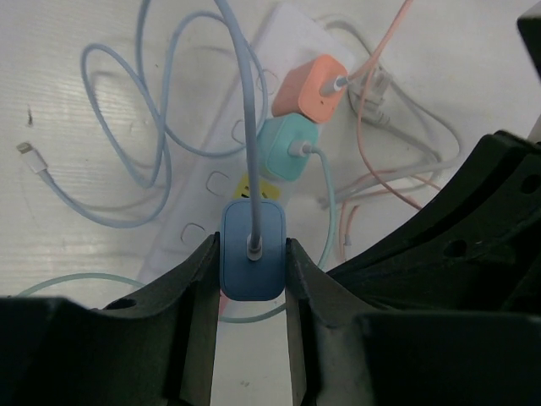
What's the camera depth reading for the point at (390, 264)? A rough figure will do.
Around 6 inches.

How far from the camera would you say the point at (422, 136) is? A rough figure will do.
Around 14 inches.

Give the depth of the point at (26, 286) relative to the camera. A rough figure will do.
Around 9 inches.

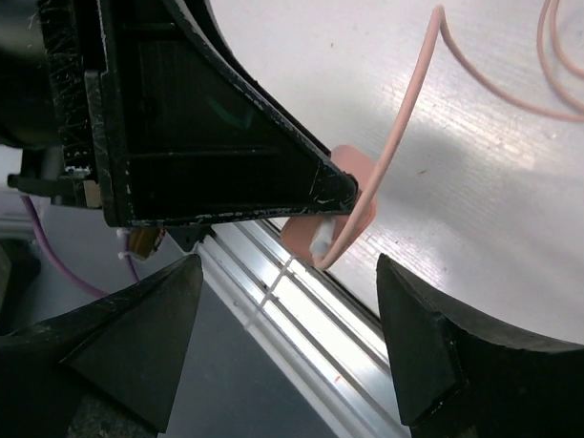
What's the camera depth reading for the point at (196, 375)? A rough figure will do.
Around 16 inches.

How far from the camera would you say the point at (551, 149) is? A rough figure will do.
Around 9 inches.

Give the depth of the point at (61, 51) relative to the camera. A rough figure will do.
Around 5 inches.

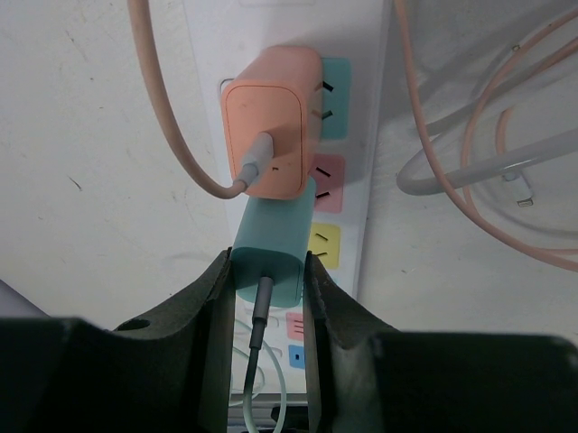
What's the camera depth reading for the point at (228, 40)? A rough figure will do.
Around 5 inches.

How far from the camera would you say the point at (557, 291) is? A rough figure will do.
Around 9 inches.

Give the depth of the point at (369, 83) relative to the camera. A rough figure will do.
Around 5 inches.

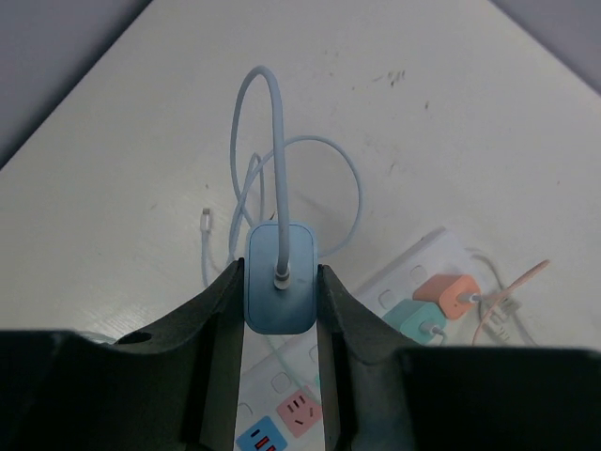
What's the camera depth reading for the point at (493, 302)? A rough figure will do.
Around 16 inches.

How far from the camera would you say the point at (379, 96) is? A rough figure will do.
Around 16 inches.

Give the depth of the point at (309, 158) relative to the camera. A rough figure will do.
Around 15 inches.

